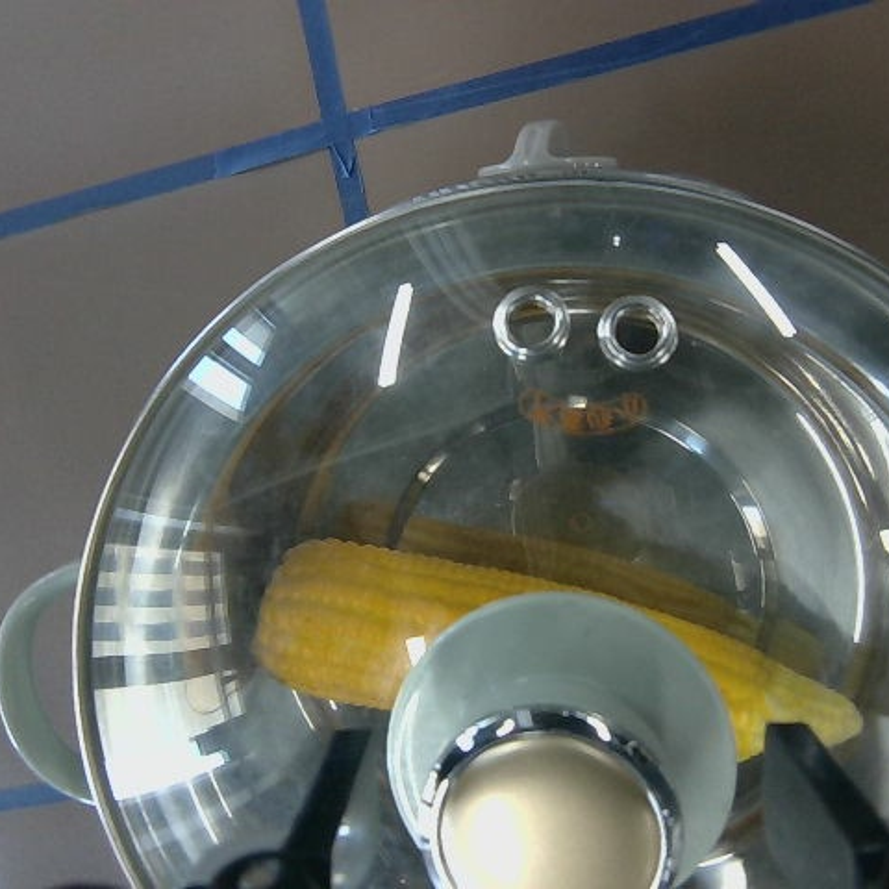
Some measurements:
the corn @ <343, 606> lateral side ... left
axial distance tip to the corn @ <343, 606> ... 8.7 cm
